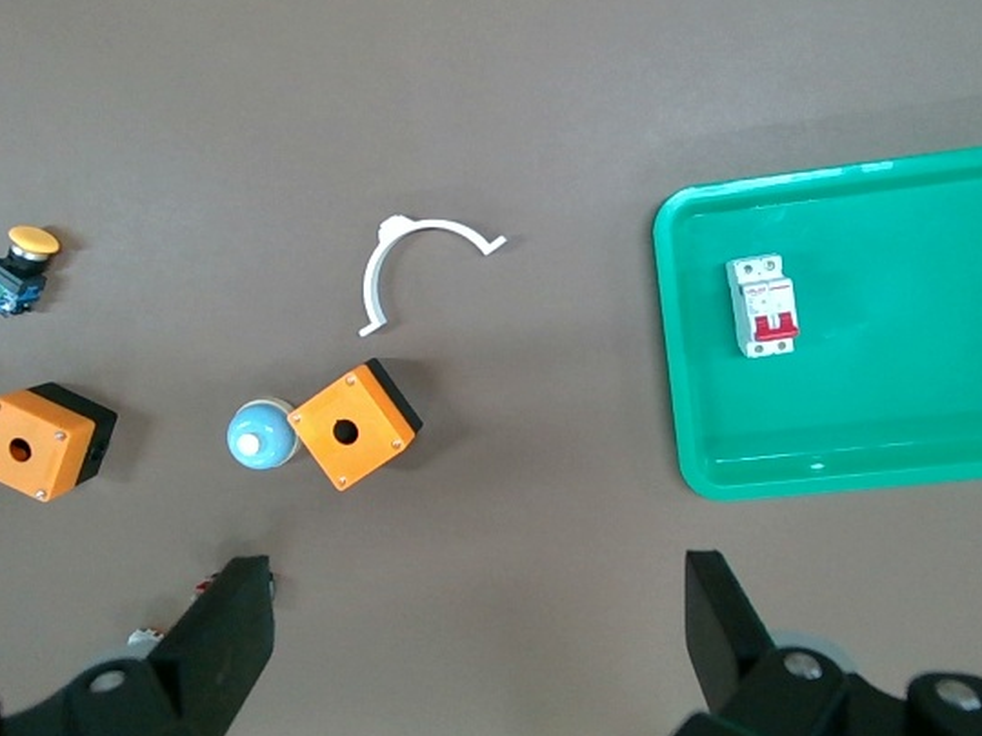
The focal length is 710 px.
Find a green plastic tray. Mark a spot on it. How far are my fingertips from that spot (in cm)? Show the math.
Where the fingertips would meet: pixel (478, 566), depth ≈ 16.4 cm
Green plastic tray: pixel (946, 362), depth ≈ 57.6 cm
Forward = object depth - fingertip depth = 57.6 - 16.4 = 41.2 cm
Right of the fingertips ≈ 35.8 cm
Down from the fingertips ≈ -1.6 cm
Straight-line distance = √(forward² + right² + down²) = √(41.2² + 35.8² + (-1.6)²) = 54.6 cm
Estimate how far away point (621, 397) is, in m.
0.612
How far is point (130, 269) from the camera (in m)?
0.642
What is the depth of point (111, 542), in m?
0.684
